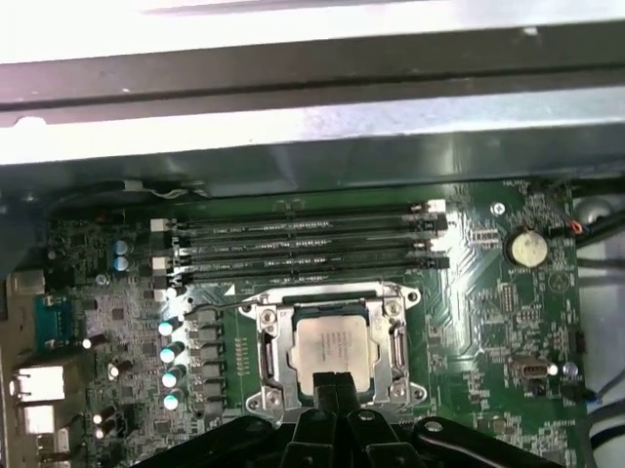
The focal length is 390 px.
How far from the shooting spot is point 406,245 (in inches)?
8.52

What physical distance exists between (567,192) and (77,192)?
253 mm

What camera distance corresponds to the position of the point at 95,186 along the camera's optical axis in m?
0.165

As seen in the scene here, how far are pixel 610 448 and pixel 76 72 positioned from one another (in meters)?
0.316

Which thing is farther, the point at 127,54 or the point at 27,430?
the point at 27,430

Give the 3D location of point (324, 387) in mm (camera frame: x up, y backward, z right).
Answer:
(-54, -141, 5)

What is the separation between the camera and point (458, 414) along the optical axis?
22.0cm

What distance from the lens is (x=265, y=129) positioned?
0.234 feet

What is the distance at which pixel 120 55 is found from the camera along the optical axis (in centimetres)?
7.0

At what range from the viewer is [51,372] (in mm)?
192

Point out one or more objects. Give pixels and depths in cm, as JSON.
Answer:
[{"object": "cpu", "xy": [336, 348], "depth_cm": 21.2}, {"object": "small capacitors", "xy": [172, 350], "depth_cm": 21.3}]

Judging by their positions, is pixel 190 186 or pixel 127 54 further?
pixel 190 186

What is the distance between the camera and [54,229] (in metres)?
0.221

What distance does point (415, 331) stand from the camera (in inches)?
8.65

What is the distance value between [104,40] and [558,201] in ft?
0.767

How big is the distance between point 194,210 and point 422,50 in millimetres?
174

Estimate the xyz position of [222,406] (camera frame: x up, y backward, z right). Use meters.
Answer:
(-0.094, -0.215, -0.049)
